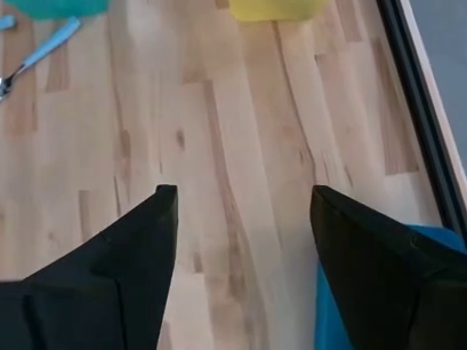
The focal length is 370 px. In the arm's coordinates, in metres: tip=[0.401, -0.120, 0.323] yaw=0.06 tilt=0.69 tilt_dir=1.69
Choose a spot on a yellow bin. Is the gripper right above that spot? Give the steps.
Yellow bin: at (259, 5)
Spot straight below the gripper: (243, 250)
Error right in the image ≈ 0.025 m
Error up in the image ≈ 0.282 m
Image right, in the arm's axes = (cos(yaw), sin(yaw)) = (cos(0.06), sin(0.06)) = (0.998, 0.060)
Image up, in the arm's axes = (-sin(yaw), cos(yaw)) = (-0.060, 0.998)
Move = error right × image right + error up × image up = 0.025 × (0.998, 0.060) + 0.282 × (-0.060, 0.998) = (0.008, 0.283) m
Target = tip + move = (0.401, -0.120) + (0.008, 0.283) = (0.409, 0.163) m
Distance to move = √(0.008² + 0.283²) = 0.283 m
Lined up (within 0.02 m)? 0.283 ≥ 0.02, so no
